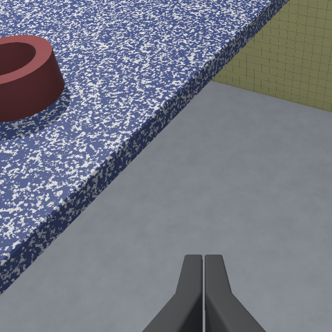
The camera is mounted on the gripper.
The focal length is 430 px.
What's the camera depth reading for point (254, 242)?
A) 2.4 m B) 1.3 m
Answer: B)
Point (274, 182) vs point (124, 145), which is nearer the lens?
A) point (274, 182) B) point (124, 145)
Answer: B)
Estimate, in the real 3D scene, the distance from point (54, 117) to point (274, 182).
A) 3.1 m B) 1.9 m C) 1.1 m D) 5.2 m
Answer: C)
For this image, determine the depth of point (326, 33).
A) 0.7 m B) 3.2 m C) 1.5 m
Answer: C)
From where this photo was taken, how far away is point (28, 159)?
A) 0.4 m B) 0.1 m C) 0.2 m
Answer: A)
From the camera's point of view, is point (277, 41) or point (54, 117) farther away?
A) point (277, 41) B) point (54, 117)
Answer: A)
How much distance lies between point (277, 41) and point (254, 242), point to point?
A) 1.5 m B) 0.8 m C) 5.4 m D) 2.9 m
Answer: B)
